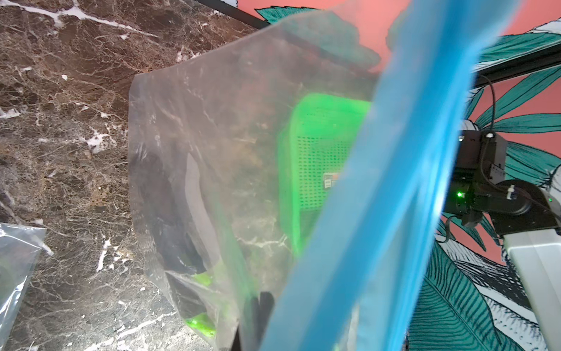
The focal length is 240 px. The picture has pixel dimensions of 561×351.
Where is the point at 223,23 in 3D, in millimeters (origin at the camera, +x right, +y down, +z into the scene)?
(-102, -252, 409)

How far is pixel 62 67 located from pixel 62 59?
1.0cm

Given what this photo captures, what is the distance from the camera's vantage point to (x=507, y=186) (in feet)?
1.133

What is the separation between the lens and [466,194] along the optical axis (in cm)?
37.2

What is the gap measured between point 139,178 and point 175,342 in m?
0.235

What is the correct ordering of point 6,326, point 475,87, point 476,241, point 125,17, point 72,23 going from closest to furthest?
point 6,326
point 72,23
point 125,17
point 476,241
point 475,87

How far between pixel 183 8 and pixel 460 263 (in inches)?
31.80

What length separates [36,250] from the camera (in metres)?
0.258

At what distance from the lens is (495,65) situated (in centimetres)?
61.9

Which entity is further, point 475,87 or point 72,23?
point 475,87

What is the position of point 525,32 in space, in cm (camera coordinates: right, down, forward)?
(48.8, -26.8, 51.9)

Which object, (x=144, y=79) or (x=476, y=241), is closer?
(x=144, y=79)

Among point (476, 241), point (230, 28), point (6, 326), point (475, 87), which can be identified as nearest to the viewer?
point (6, 326)

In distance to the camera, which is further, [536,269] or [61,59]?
[536,269]

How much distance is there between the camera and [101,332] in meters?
0.297

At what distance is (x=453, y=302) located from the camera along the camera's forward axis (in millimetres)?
643

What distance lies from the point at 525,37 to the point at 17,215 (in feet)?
2.992

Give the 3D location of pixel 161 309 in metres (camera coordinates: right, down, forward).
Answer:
(-0.175, 0.184, 0.337)

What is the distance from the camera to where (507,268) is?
572 mm

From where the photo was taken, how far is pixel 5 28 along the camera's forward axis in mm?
253

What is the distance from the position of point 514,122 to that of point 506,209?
395mm

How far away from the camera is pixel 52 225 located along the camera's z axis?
27.3cm

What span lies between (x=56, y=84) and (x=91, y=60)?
52 millimetres
